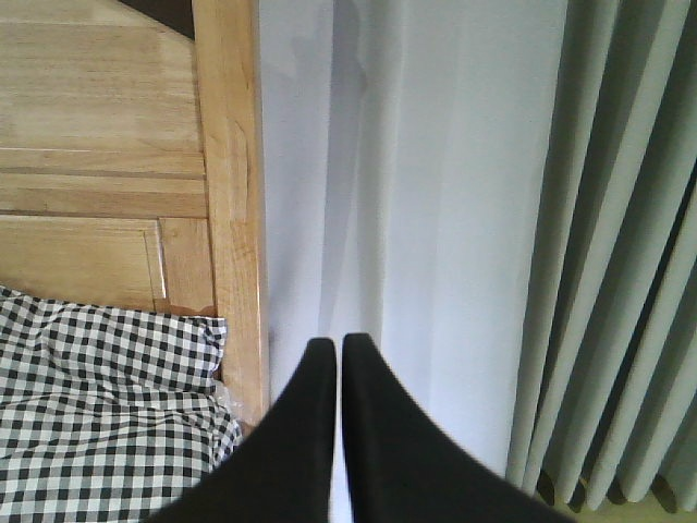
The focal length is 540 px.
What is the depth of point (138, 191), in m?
0.679
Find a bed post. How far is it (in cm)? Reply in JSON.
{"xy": [225, 24], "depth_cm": 58.9}
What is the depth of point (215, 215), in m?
0.681
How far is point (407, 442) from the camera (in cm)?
7.6
